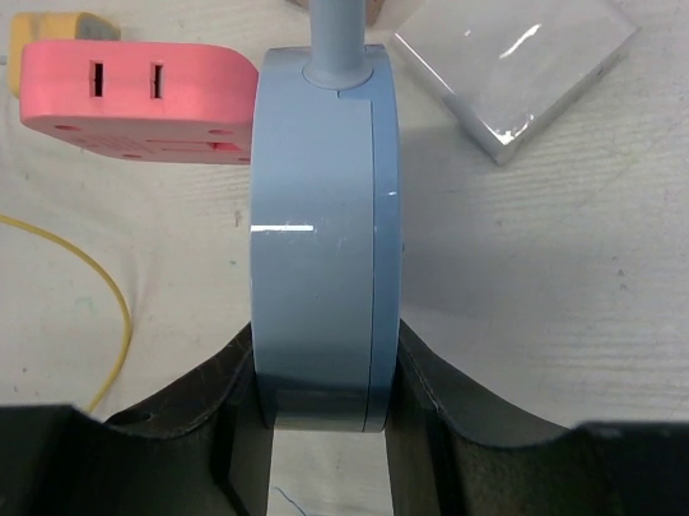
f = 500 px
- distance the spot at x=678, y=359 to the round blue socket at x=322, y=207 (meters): 0.15
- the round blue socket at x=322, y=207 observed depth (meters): 0.09
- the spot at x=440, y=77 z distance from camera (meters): 0.17
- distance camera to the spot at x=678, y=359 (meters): 0.17
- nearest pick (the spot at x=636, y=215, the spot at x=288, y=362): spot at x=288, y=362
